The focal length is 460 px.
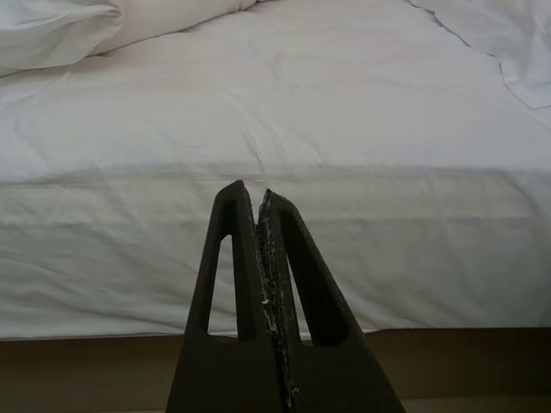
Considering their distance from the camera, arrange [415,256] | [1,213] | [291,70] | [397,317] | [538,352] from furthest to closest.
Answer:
1. [538,352]
2. [291,70]
3. [397,317]
4. [415,256]
5. [1,213]

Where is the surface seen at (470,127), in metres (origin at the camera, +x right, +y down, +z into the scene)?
(0.202, -0.082, 0.514)

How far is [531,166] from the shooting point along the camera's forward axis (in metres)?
0.488

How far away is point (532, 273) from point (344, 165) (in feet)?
0.859

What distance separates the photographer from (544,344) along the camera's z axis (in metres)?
0.763

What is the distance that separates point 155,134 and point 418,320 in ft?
1.235

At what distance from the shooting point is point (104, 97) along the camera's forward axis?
0.531 m

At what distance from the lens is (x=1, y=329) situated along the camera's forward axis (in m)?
0.521

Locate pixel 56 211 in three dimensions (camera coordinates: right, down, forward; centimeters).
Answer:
(-22.6, 0.5, 45.3)

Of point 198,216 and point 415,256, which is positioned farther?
point 415,256

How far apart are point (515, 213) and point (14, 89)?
0.587 m

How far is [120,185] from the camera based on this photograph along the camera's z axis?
17.82 inches

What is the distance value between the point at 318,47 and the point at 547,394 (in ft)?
2.337

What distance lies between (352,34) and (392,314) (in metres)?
0.456

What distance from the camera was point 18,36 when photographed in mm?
499

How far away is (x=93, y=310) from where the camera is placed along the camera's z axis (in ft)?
1.703

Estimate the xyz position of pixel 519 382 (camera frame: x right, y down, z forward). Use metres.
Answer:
(0.411, 0.299, 0.820)

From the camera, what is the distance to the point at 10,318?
518 mm

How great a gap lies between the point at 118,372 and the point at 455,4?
79.1 centimetres

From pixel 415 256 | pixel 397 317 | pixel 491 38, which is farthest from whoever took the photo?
pixel 491 38

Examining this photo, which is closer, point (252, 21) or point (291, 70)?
point (291, 70)

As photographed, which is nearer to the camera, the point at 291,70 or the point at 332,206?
the point at 332,206

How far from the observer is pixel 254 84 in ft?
1.881
